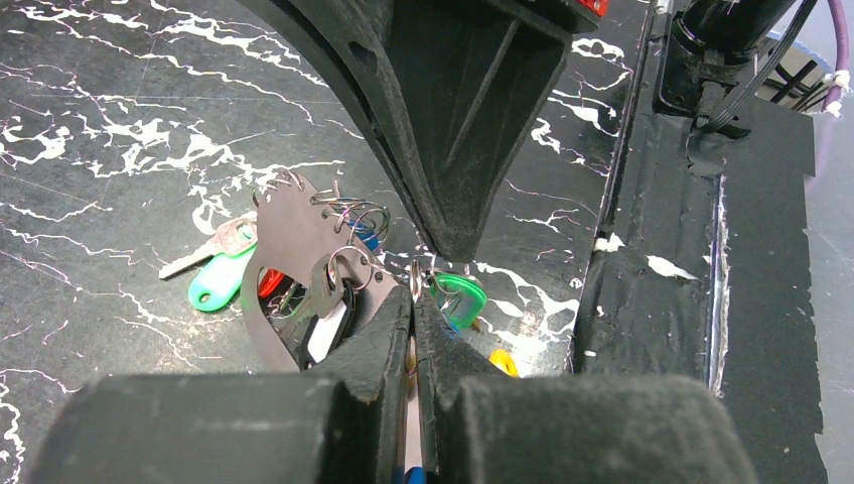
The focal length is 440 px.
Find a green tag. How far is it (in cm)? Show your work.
Pixel: (215, 286)
Endpoints: (196, 308), (243, 252)
Span in pixels = √((243 − 196)² + (308 − 252)²) = 73 px
Actual span ≈ 3.6 cm
Distance from the camera = focal length × actual span / span in pixels = 440 × 3.6 / 73 = 21.7 cm
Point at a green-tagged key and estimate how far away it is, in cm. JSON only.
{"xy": [452, 296], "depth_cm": 16.8}
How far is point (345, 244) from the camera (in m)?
0.177
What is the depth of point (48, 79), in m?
0.279
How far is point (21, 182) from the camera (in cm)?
24.1
